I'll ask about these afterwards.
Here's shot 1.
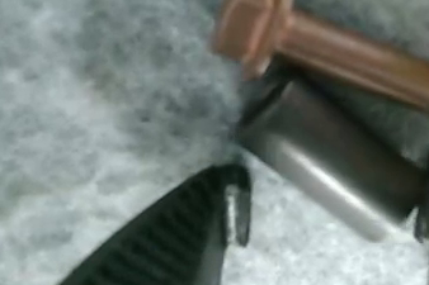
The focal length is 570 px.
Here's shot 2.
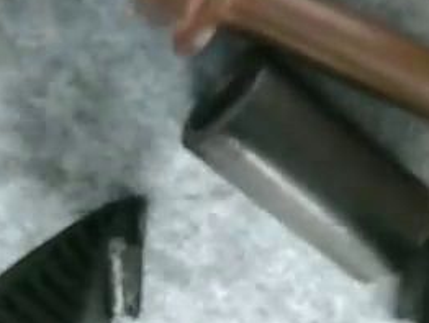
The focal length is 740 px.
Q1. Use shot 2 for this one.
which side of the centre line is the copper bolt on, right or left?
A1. right

